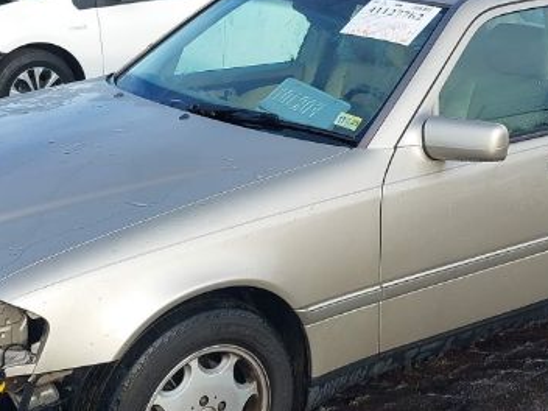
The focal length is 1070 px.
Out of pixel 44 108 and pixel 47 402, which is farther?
pixel 44 108

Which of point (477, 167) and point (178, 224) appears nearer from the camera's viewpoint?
point (178, 224)

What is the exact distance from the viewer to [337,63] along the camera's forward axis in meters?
3.99

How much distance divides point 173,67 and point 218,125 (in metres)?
0.74

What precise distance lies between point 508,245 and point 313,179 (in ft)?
3.15

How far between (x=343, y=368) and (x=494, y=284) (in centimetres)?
74

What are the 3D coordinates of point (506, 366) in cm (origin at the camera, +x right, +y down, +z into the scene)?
(100, 69, 458)

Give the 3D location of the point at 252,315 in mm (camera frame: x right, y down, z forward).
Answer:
(-64, 333, 3265)

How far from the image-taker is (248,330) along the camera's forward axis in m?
3.24

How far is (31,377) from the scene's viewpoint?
287 cm

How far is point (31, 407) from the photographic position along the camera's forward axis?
114 inches

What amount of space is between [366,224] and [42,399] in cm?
118

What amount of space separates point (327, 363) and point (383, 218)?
0.51 meters

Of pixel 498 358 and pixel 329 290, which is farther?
pixel 498 358

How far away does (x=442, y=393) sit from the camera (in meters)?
4.32

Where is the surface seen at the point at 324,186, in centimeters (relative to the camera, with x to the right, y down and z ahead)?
(16, -6, 340)

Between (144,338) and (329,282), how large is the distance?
68 cm

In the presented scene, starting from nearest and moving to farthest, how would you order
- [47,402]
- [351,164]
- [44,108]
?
1. [47,402]
2. [351,164]
3. [44,108]

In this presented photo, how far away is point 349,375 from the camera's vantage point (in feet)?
12.0

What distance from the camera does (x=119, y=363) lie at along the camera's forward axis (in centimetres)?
301

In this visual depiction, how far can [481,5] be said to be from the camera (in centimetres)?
401

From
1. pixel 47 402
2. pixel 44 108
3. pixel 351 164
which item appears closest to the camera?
pixel 47 402

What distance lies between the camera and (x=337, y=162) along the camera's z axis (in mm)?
3482
